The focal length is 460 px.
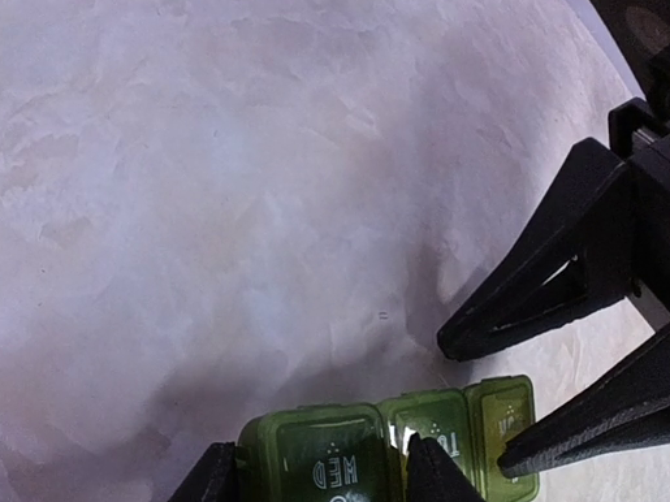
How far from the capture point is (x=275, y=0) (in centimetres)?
15.5

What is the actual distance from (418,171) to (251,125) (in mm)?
66

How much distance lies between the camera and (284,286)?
123mm

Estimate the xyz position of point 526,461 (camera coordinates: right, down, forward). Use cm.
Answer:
(4.8, 5.2, 10.0)

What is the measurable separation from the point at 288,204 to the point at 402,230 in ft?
0.14

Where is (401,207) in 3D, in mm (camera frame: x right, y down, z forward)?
(23, -15, 155)

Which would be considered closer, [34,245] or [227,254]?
[34,245]

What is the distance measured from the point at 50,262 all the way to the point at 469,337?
0.12m

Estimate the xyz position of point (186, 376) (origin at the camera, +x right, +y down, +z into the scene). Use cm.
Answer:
(-3.5, 3.0, 10.2)

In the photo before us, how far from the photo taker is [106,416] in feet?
0.29

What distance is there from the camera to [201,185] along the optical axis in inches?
4.65

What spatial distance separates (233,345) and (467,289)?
90 millimetres

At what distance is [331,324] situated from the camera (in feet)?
0.42

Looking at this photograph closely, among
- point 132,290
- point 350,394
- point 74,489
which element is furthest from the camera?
point 350,394

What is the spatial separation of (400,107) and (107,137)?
0.362ft

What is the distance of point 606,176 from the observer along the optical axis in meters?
0.12

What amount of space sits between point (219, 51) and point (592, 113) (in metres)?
0.29

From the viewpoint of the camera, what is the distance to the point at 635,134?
12.7cm

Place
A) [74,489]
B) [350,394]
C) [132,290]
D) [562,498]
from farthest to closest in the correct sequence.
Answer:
[562,498]
[350,394]
[132,290]
[74,489]

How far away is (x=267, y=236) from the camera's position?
12.4 centimetres

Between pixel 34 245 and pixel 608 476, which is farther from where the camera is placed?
pixel 608 476

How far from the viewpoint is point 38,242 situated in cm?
9.1

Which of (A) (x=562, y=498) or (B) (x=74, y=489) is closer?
(B) (x=74, y=489)
